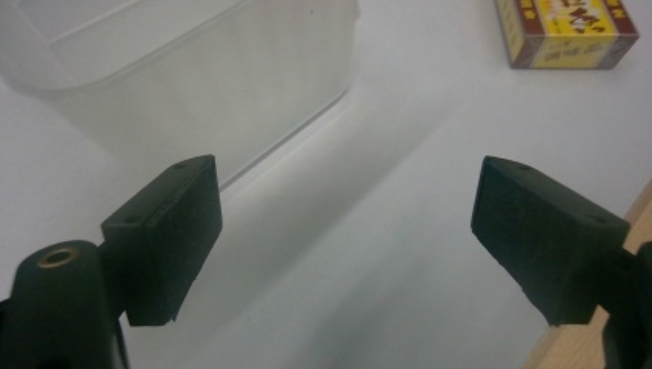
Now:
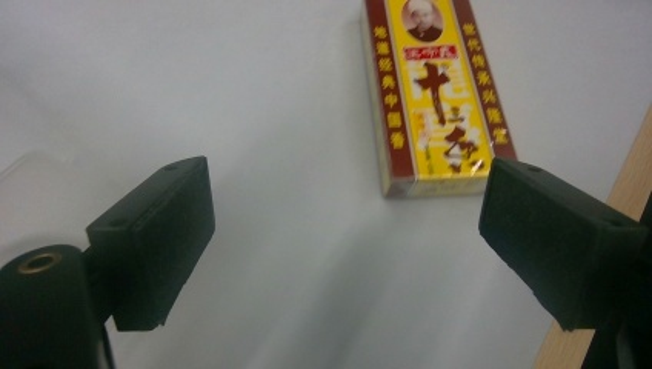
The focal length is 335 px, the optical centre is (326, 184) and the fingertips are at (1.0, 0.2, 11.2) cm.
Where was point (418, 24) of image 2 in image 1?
out of view
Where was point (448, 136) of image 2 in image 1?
[572, 12]
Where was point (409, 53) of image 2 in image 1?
out of view
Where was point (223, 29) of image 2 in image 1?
out of view
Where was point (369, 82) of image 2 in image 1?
out of view
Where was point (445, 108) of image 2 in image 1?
out of view
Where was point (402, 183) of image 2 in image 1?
[533, 40]
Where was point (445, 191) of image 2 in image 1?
[566, 59]
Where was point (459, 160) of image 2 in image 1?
[582, 26]
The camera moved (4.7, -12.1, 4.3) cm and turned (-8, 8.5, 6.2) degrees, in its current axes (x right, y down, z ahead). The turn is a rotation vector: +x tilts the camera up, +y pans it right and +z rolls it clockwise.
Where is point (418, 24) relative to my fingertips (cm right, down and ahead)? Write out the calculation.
Same point in image 1: out of view, so can't triangulate
Depth by eye ≈ 18.0 cm
Right of the camera = (x - centre x) * depth / focal length = (418 - 326) * 18.0 / 335 = 4.9 cm
Down from the camera = (y - centre y) * depth / focal length = (24 - 184) * 18.0 / 335 = -8.6 cm
From the fingertips = (right, down, depth) - fingertips = (4.9, -8.6, 18.0) - (1.0, 0.2, 11.2) = (3.9, -8.8, 6.8) cm
Between the fingers? no
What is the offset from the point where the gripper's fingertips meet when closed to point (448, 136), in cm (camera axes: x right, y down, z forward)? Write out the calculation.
Same point in image 1: (572, 12)
Lens distortion: small
Corrected for the turn = (572, 12) rotated by (8, -8.5, -6.2) degrees = (498, -56)
Shift in y = -56 - 136 = -192 px
Pixels from centre = -56 - 184 = -240 px
Depth = (focal length * move down - pixels from centre * move ahead) / shift = (335 * (-12.1) - (-240) * 4.3) / (-192) = (-4053.5 - (-1032)) / (-192) = -3021.5 / (-192) = 15.7 cm
Right of the camera = (x - centre x) * depth / focal length = (448 - 326) * 15.7 / 335 = 5.7 cm
Down from the camera = (y - centre y) * depth / focal length = (136 - 184) * 15.7 / 335 = -2.2 cm
From the fingertips = (right, down, depth) - fingertips = (5.7, -2.2, 15.7) - (1.0, 0.2, 11.2) = (4.7, -2.4, 4.5) cm
Between the fingers? no
